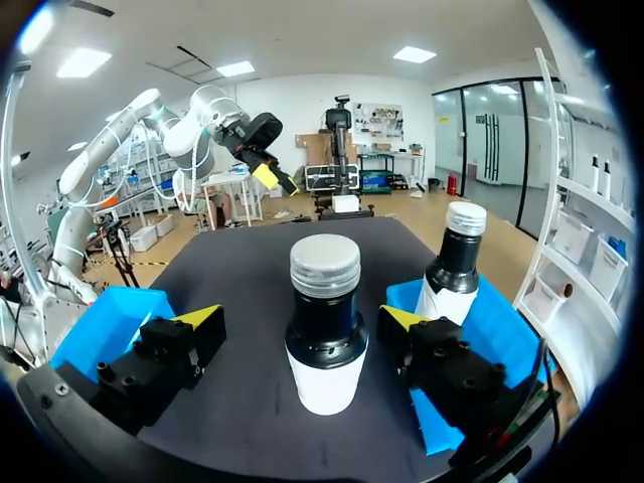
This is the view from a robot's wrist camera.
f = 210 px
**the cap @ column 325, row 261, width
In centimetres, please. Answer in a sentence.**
To grasp the cap @ column 325, row 261, the gripper must open about 3.6 centimeters.

